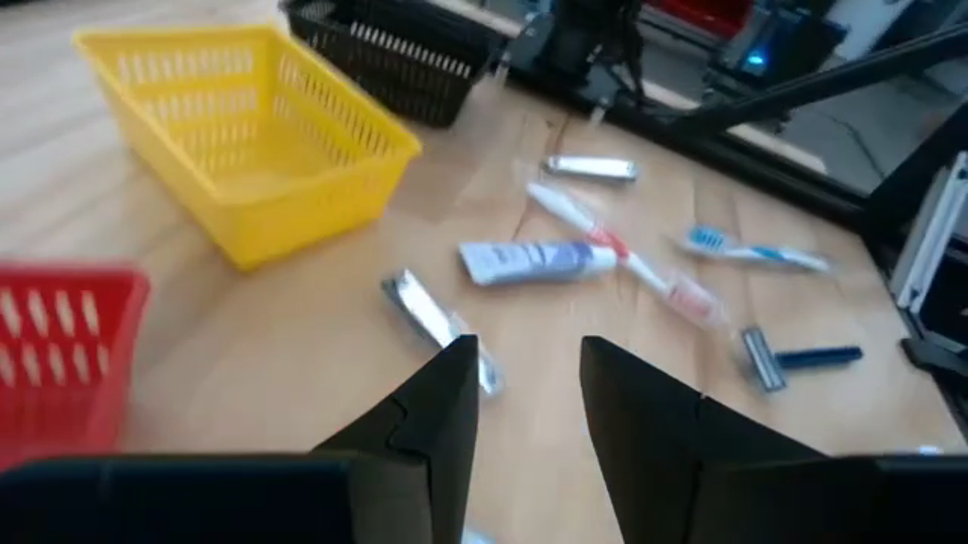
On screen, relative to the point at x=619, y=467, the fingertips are higher.
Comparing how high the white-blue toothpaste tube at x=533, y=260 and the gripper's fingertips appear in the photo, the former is higher.
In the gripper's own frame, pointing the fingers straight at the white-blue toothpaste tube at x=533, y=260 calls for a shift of 1.6 centimetres to the right and 3.6 centimetres down.
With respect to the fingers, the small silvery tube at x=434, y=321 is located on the left.
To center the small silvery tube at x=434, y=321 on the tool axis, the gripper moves 3.7 centimetres to the left and 4.9 centimetres down.
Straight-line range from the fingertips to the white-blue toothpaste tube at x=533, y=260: 18.7 centimetres.
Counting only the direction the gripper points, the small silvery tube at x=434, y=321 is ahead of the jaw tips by 12.7 centimetres.
